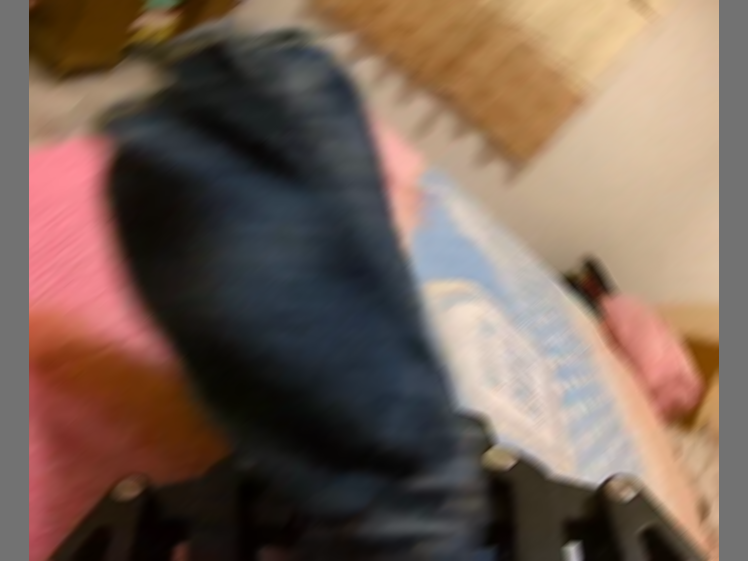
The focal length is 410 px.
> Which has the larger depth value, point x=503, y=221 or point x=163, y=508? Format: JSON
{"value": "point x=503, y=221"}
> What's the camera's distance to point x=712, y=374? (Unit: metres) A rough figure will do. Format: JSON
{"value_m": 1.3}
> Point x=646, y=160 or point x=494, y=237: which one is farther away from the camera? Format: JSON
{"value": "point x=646, y=160"}
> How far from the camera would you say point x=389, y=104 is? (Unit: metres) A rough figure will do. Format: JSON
{"value_m": 2.1}
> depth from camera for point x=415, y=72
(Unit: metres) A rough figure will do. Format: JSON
{"value_m": 1.9}
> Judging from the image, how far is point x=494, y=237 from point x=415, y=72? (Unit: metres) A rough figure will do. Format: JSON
{"value_m": 1.2}
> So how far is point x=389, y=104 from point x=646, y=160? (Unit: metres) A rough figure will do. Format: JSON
{"value_m": 1.6}
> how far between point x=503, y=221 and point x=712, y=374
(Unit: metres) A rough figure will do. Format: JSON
{"value_m": 1.5}
